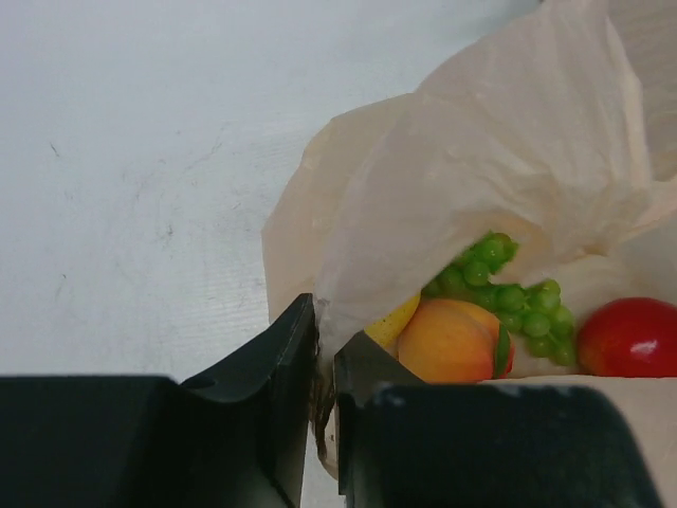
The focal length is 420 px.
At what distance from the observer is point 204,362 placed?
0.333 metres

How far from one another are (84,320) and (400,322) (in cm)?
25.8

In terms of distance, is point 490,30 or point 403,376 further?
point 490,30

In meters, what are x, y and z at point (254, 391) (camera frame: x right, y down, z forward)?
(-0.013, 0.021, 0.067)

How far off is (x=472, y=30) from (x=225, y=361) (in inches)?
15.87

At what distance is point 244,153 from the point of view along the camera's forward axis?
36.4 cm

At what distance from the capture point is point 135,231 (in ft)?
1.157

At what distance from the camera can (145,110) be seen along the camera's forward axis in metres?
0.373

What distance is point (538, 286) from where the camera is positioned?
1.021 feet

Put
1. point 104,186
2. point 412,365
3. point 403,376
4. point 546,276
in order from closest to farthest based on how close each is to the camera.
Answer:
point 403,376 < point 412,365 < point 546,276 < point 104,186

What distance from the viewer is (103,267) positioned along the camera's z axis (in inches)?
13.69

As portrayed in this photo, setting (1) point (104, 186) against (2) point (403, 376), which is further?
(1) point (104, 186)

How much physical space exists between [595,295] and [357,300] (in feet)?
0.999

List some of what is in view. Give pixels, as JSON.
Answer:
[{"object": "plastic bag", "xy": [497, 159]}]

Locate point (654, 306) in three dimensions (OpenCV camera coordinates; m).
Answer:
(0.216, 0.032, 0.279)

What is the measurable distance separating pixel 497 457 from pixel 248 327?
321 mm

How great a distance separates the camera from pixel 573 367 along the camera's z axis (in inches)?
12.25

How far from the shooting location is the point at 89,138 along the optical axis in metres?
0.369
